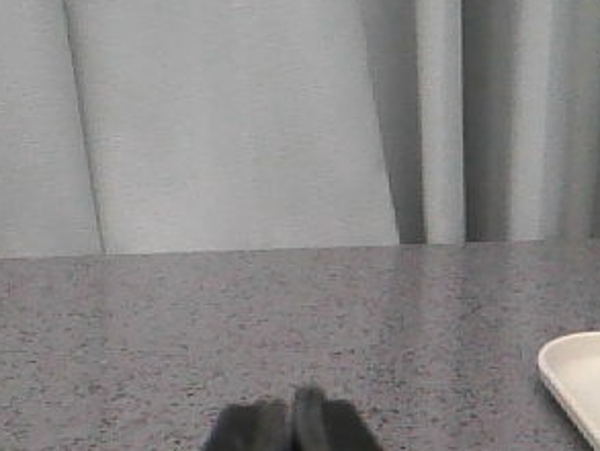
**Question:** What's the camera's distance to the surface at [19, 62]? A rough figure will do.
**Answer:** 60 centimetres.

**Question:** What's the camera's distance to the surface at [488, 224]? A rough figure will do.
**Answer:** 67 centimetres.

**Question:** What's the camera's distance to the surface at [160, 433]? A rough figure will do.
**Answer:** 39 centimetres.

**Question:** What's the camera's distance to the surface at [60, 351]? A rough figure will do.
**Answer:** 48 centimetres.

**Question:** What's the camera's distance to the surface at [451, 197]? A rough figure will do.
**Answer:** 64 centimetres.

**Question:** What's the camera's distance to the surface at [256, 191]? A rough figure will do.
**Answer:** 64 centimetres.

